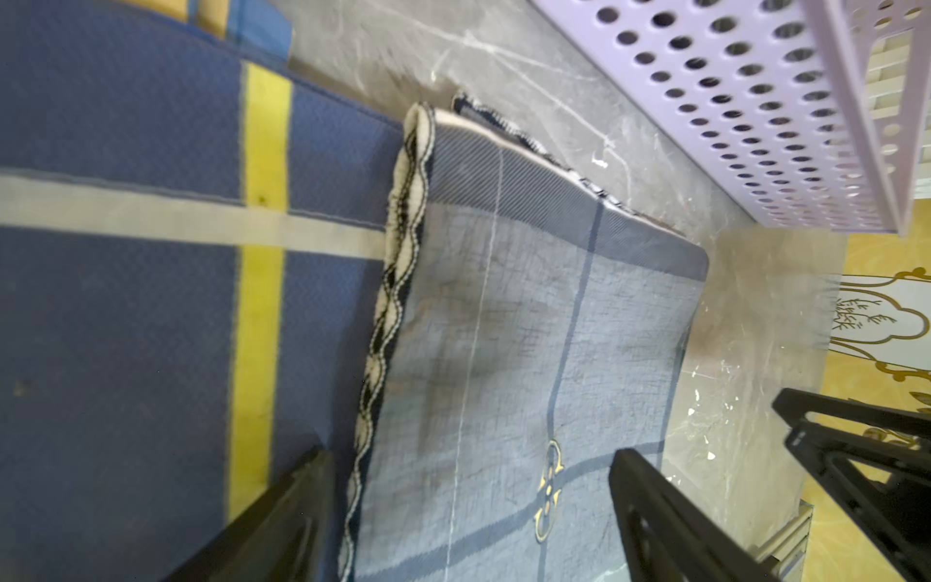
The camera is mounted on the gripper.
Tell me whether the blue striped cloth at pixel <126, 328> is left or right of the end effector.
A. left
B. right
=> A. left
